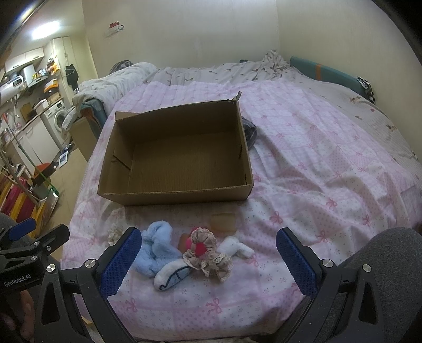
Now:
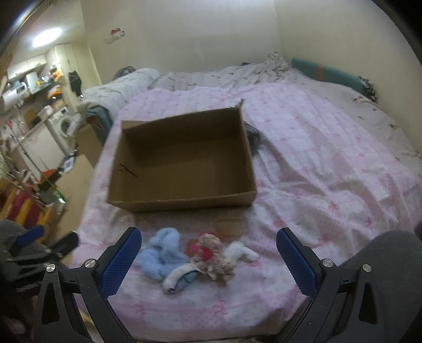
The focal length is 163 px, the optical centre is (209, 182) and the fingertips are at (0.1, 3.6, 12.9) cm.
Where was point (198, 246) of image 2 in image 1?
[191, 241]
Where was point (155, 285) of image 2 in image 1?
[146, 281]
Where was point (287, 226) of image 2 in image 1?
[285, 223]
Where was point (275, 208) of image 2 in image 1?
[271, 204]
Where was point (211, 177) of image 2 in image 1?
[206, 170]
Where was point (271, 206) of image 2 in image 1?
[267, 202]
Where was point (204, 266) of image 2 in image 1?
[197, 262]
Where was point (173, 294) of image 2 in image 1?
[165, 291]
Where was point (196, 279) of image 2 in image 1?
[189, 276]
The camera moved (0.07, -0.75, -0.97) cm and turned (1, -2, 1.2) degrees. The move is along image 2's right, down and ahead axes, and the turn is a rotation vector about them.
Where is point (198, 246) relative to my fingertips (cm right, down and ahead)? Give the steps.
Match in image 1: (191, 241)
Lens distortion: small
Without the rotation = (191, 241) rotated by (-1, 2, -1.2) degrees = (198, 244)
Disparity in y = 244 - 246 = -2 px, too small to triangulate
Estimated depth: about 23.0 cm
Right of the camera: about -1.7 cm
Down from the camera: about 9.6 cm
From the fingertips = (right, down, depth) - fingertips = (-1.7, 9.6, 23.0) - (0.1, 3.6, 12.9) = (-1.8, 6.0, 10.1) cm
If I closed now, would that point be between the fingertips? no
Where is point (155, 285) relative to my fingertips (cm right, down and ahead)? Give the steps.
Match in image 1: (146, 281)
Lens distortion: too large to triangulate
Estimated depth: about 21.8 cm
Right of the camera: about -9.0 cm
Down from the camera: about 16.8 cm
From the fingertips = (right, down, depth) - fingertips = (-9.0, 16.8, 21.8) - (0.1, 3.6, 12.9) = (-9.1, 13.2, 8.9) cm
If I closed now, would that point be between the fingertips? no
